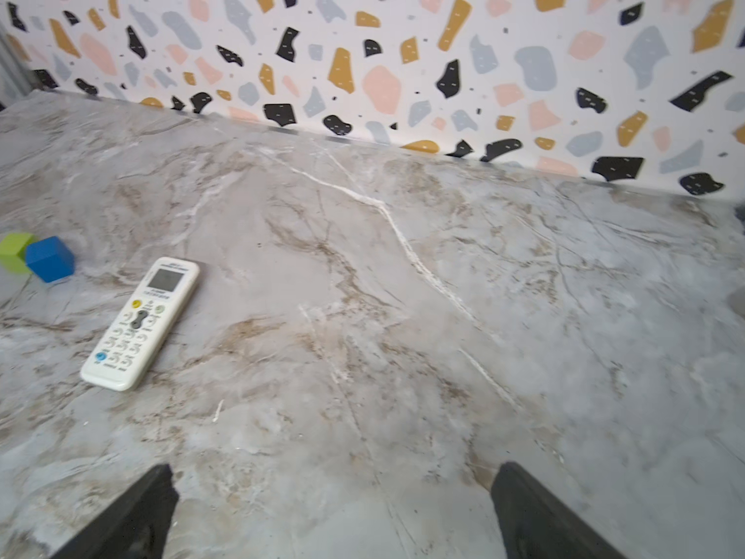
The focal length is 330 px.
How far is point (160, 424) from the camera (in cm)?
27.8
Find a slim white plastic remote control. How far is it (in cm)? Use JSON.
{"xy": [115, 367], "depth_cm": 28.3}
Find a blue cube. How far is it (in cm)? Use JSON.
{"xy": [49, 259], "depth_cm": 34.9}
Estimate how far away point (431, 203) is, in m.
0.423
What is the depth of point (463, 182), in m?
0.445
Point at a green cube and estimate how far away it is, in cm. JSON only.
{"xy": [10, 250], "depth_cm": 35.3}
